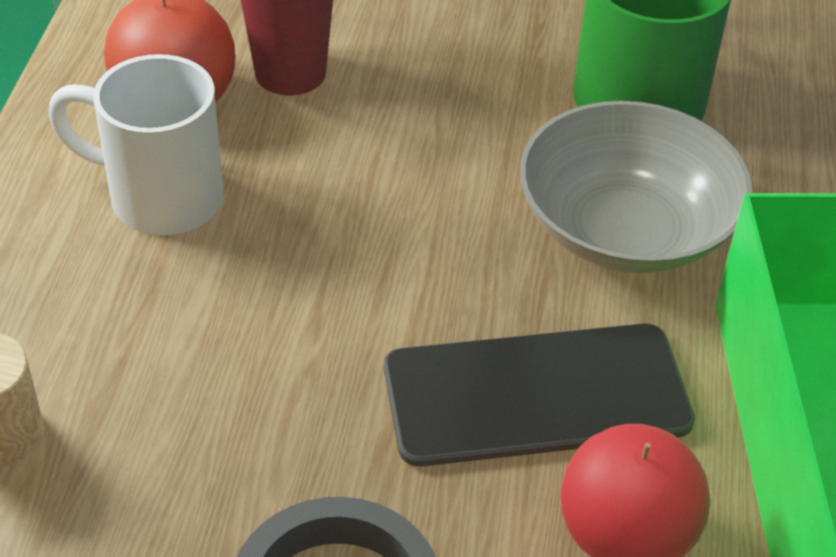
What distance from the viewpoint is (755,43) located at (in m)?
1.01

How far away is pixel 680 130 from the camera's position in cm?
89.4

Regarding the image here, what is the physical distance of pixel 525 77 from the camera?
97.5 cm

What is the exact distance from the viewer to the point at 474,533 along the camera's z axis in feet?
2.40

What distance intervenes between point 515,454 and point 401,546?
0.305 feet

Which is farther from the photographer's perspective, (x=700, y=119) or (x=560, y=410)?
(x=700, y=119)

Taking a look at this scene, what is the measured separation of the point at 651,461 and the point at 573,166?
263 millimetres

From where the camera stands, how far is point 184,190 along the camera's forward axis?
0.84 m

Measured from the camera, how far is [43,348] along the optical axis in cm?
80.5

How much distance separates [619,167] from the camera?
0.90 metres

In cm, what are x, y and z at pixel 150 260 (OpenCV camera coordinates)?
(-15.5, -1.0, 85.2)

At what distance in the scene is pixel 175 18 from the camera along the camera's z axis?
0.89m

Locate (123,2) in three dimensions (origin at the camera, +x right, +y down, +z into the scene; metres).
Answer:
(-0.205, -0.192, 1.019)

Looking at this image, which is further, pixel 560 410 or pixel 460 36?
pixel 460 36

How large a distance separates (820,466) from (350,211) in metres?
0.31

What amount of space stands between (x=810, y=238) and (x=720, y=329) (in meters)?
0.07

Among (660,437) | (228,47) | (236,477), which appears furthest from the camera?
(228,47)
